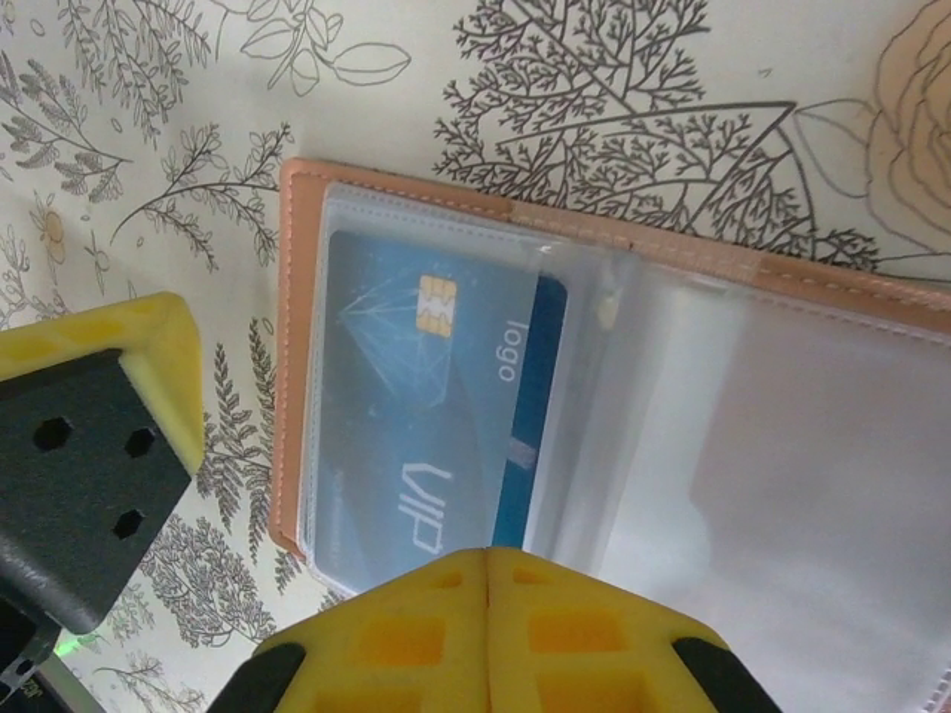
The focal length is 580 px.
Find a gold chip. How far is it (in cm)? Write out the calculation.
Pixel: (436, 305)
Edge pixels: (433, 333), (439, 277)
Span in the image = sqrt((439 - 433)^2 + (333 - 277)^2) = 56 px
Real span ≈ 1.1 cm
Depth = focal length * real span / span in the image = 580 * 1.1 / 56 = 11.4 cm
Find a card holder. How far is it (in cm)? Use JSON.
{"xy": [293, 357], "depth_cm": 14.8}
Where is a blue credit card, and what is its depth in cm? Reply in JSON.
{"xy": [431, 401], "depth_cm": 11.8}
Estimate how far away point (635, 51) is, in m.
0.10
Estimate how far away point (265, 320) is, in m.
0.15
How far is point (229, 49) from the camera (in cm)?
14.1
